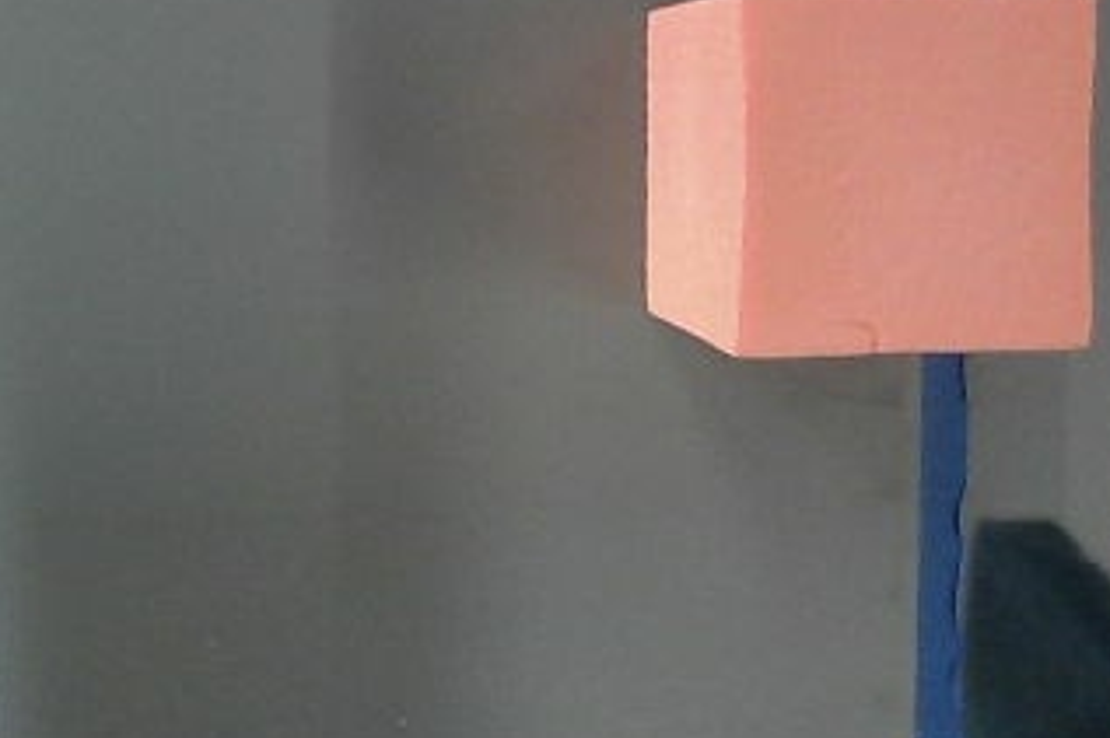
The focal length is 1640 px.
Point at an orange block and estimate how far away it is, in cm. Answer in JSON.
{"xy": [870, 152], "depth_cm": 26.8}
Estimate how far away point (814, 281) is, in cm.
26.9
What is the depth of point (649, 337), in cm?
33.0
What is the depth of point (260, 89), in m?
0.324
